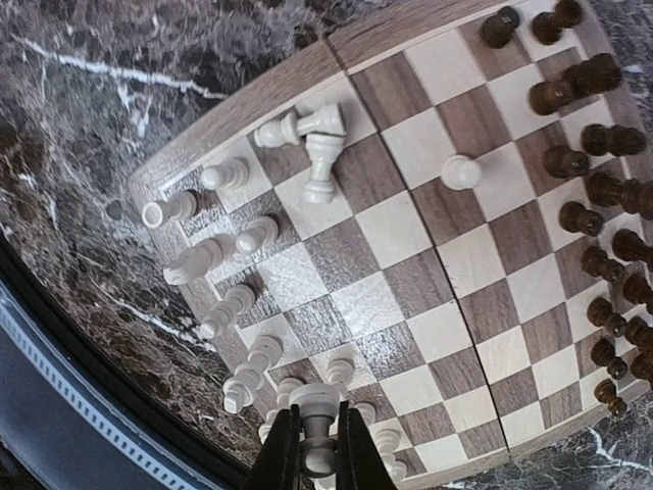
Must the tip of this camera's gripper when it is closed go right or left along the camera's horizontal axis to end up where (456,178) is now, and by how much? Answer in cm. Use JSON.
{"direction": "right", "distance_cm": 5.8}

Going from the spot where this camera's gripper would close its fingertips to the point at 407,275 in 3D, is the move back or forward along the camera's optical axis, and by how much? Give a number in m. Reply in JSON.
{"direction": "forward", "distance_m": 0.077}

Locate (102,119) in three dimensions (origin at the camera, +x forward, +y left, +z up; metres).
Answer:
(0.209, 0.155, 0.091)

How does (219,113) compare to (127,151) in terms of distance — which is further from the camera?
(127,151)

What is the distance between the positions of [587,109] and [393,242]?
126 mm

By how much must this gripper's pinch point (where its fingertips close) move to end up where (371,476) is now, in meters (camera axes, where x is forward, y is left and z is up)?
(-0.032, -0.011, 0.004)

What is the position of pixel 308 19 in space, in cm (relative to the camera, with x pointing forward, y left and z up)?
(17.0, 0.5, 12.8)

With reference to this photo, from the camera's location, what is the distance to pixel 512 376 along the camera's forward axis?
0.173 meters

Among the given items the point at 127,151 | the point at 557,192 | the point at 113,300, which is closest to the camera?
the point at 557,192

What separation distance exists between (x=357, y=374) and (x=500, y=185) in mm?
128

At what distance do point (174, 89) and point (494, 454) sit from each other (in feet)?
1.055

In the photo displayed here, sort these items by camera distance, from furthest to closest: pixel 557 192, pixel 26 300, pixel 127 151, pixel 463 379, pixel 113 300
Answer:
pixel 26 300 → pixel 113 300 → pixel 127 151 → pixel 463 379 → pixel 557 192

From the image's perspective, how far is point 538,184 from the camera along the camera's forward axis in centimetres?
14.7

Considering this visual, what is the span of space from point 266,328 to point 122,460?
11.77 inches

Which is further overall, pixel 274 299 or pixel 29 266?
pixel 29 266

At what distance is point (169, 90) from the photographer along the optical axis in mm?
195

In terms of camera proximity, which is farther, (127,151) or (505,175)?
(127,151)

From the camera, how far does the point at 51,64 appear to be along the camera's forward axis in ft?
0.678

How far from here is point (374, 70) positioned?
0.149 meters

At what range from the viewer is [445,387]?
0.599 feet

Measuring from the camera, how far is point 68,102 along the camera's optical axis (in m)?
0.211

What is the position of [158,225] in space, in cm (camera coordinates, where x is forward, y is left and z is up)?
(15.6, 7.6, 1.0)

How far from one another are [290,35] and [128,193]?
15.0cm

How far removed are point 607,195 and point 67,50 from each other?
0.373 m

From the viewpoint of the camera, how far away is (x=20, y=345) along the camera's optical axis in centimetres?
29.7

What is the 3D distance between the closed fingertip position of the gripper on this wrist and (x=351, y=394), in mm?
110

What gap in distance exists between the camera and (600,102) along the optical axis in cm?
12.9
